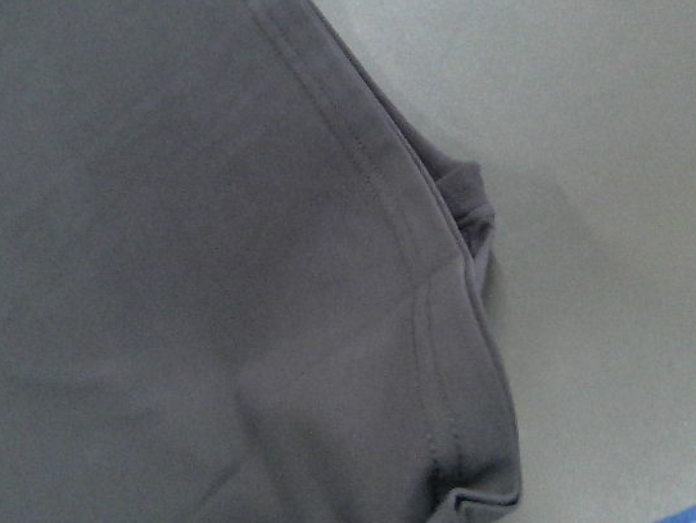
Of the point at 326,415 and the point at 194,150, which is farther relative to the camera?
the point at 194,150

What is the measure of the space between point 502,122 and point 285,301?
11.5 centimetres

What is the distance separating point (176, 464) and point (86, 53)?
18.8cm

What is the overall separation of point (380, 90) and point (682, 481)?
0.20m

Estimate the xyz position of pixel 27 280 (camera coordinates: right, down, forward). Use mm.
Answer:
(-149, 9, 276)

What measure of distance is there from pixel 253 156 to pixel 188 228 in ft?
0.14

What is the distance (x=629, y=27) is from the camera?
0.768ft

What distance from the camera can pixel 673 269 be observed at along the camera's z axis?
0.758ft

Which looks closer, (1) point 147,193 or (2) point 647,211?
(2) point 647,211

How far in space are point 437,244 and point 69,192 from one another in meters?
0.17

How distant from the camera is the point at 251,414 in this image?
0.25m

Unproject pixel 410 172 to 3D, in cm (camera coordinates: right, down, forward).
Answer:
(2.5, -3.5, 23.8)

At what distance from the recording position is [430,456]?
0.21 metres

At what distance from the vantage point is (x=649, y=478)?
0.23 m

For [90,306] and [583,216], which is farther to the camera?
[90,306]

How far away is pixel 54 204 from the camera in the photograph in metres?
0.27

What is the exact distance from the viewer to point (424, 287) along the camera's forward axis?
234mm

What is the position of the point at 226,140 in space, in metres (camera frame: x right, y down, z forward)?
(-0.053, -0.052, 0.259)

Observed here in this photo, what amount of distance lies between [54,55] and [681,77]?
0.27m

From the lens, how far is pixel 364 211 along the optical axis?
0.24 meters

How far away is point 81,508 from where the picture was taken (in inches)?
10.20
